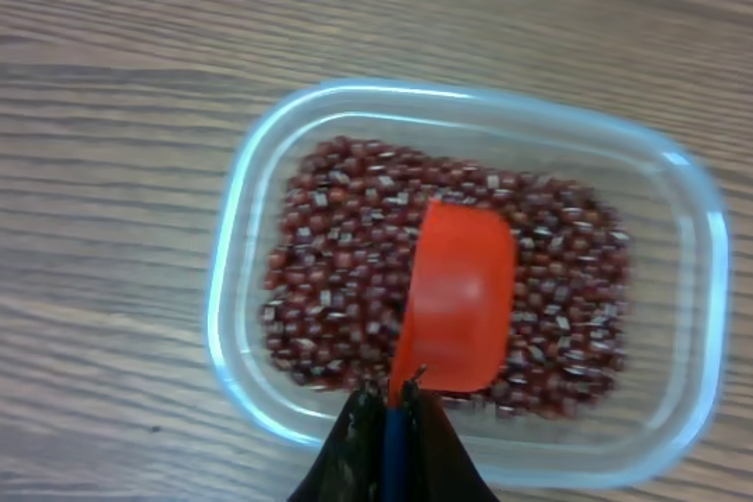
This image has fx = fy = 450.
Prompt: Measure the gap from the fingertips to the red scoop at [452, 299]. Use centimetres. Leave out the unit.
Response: 4.2

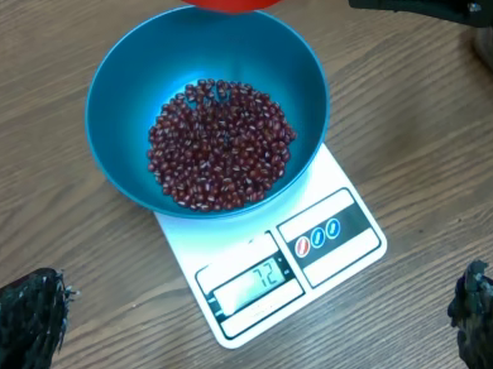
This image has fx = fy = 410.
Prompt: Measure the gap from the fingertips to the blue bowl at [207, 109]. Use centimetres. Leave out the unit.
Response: 26.1

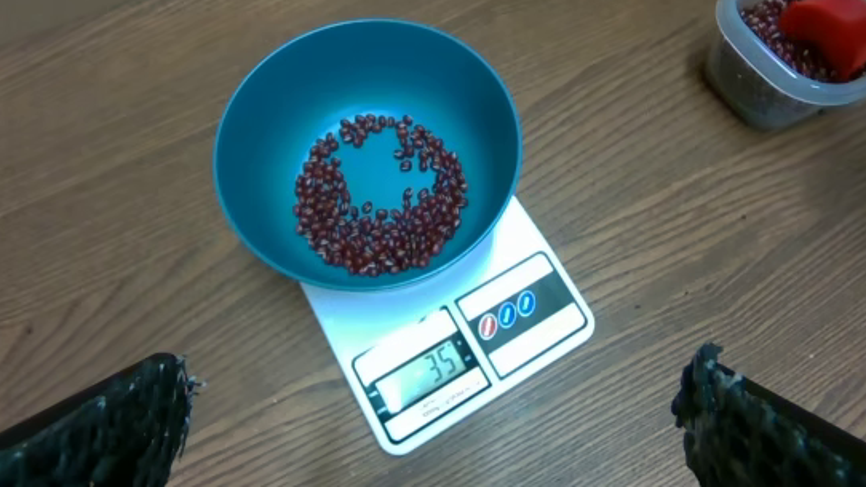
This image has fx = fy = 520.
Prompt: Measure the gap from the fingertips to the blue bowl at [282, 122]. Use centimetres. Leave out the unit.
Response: 26.8

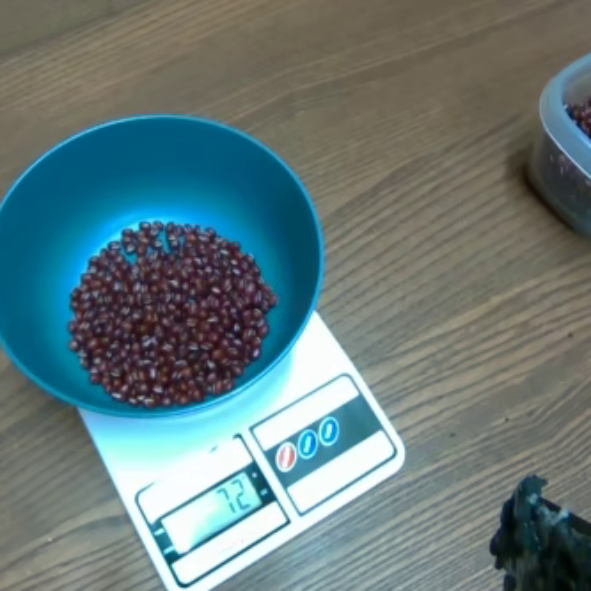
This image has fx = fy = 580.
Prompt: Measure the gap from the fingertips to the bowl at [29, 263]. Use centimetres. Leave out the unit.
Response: 25.1

